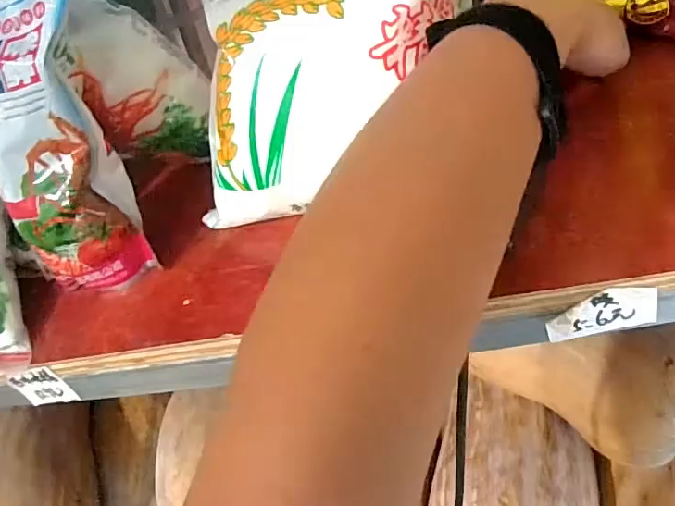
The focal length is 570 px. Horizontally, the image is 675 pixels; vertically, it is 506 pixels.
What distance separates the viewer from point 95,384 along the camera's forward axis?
0.348m

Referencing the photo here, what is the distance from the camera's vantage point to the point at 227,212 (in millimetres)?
347

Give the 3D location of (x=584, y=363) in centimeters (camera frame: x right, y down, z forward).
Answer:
(17.2, 7.9, 37.0)

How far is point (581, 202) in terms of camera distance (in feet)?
0.956

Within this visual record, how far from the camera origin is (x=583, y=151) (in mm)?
323

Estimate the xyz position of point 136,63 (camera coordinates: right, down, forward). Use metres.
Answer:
(-0.138, -0.116, 0.337)

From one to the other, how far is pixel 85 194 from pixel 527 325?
0.864 ft

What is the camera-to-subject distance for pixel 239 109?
1.022 ft

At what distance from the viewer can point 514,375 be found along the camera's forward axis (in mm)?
411

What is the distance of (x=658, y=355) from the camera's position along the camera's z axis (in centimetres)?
34.0

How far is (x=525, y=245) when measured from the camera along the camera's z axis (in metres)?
0.281

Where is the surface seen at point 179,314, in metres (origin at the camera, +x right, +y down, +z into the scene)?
(-0.096, 0.033, 0.329)

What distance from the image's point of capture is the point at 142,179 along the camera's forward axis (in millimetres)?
447
